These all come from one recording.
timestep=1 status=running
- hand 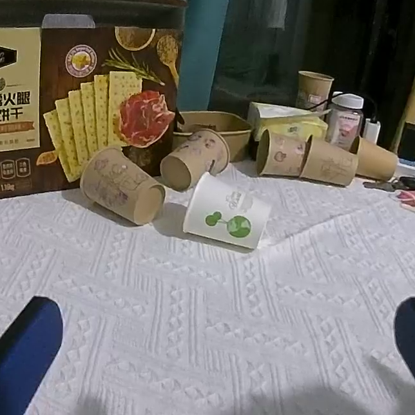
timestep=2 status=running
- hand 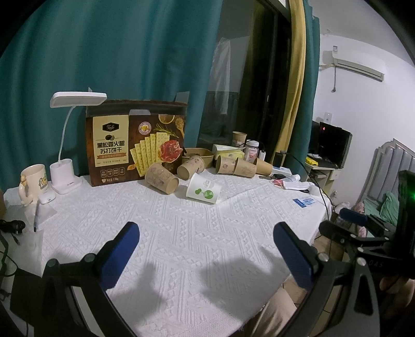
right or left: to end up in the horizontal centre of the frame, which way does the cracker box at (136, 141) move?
Right

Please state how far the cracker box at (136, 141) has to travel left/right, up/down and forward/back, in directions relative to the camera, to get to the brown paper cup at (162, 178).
Right: 3.5 inches, down: 4.5 inches and back: 0.5 inches

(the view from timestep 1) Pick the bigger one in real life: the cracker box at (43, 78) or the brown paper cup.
The cracker box

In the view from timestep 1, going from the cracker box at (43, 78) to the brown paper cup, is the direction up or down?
Down

